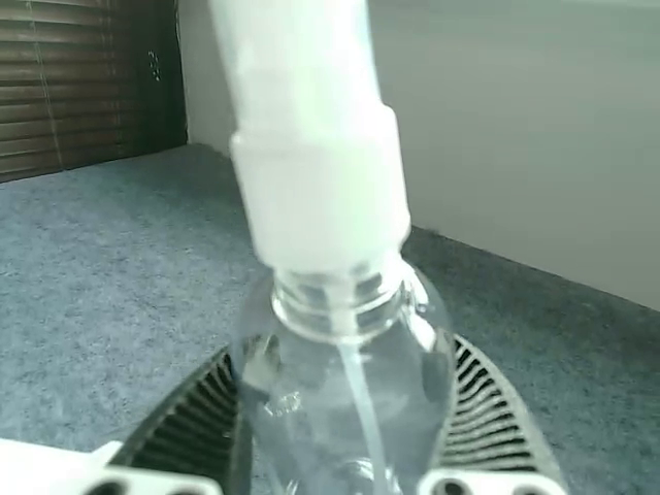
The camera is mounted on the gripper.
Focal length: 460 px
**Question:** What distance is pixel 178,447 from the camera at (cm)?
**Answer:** I'd say 8.4 centimetres.

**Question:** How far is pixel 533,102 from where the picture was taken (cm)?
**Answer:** Estimated at 45.3 centimetres.

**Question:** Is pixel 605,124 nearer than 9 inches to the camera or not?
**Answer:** nope

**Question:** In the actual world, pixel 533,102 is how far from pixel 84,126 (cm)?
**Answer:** About 57.8 centimetres apart.

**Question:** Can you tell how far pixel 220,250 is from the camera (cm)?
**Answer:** The camera is 41.5 centimetres from pixel 220,250.

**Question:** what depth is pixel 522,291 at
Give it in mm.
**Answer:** Estimated at 399 millimetres.

